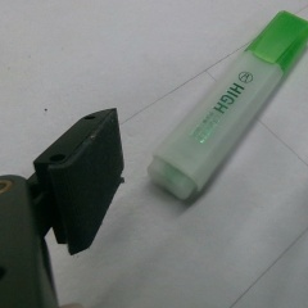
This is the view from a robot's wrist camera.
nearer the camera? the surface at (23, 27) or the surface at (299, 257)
surface at (299, 257)
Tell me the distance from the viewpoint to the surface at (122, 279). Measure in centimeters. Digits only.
11.1
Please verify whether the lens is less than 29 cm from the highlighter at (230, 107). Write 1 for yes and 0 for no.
1
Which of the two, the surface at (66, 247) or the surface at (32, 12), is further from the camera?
surface at (32, 12)
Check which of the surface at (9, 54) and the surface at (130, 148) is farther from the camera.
surface at (9, 54)
